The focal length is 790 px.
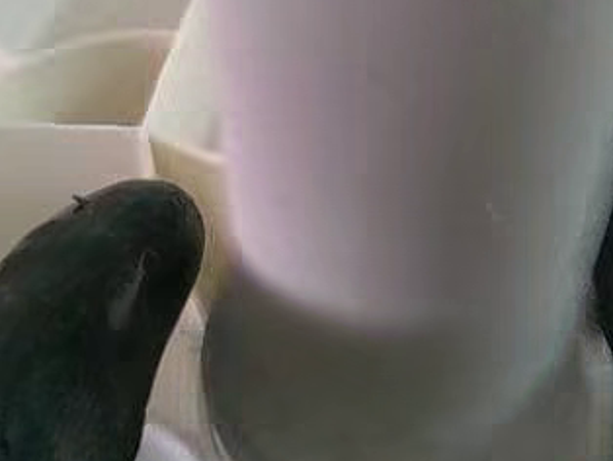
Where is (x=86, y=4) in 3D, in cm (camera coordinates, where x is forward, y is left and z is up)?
(21.7, 6.0, 6.2)

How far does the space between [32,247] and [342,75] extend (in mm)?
35

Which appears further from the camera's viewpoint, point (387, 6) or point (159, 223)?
point (159, 223)

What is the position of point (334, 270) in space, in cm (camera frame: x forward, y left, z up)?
(7.4, -0.3, -0.4)

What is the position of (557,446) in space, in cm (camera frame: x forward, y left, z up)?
(9.1, -2.8, -2.4)

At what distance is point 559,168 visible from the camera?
0.069m

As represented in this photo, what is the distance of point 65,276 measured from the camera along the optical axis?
0.073 m

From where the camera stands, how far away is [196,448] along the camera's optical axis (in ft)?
0.337

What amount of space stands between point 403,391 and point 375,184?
25mm

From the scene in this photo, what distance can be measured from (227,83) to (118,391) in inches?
1.18

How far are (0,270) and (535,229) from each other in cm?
4.9

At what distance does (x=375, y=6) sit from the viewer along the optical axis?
5.6 centimetres

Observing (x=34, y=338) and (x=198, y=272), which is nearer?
(x=34, y=338)

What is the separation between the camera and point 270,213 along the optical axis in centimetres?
7.5

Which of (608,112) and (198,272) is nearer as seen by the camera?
(608,112)

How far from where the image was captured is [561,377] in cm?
8.9

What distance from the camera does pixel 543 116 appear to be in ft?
0.206

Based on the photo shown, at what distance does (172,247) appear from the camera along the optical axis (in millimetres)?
89

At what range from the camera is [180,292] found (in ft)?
0.301
